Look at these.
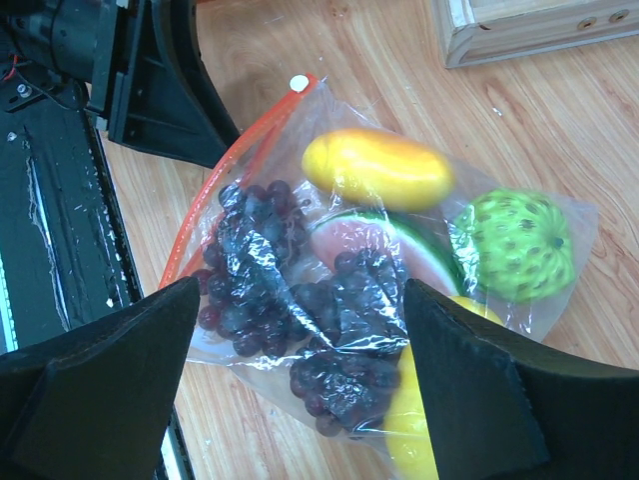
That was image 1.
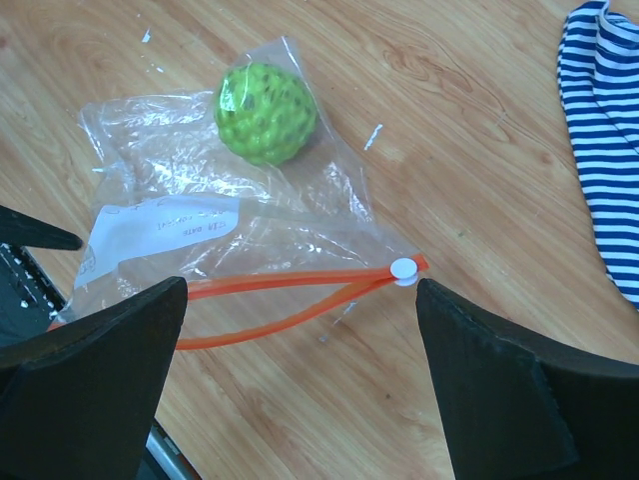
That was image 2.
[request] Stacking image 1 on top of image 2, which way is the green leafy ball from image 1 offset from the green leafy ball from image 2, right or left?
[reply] right
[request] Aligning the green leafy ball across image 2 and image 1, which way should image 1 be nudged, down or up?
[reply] up
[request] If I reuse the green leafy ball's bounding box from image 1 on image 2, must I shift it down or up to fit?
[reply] up
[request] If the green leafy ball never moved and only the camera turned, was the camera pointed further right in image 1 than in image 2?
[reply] no
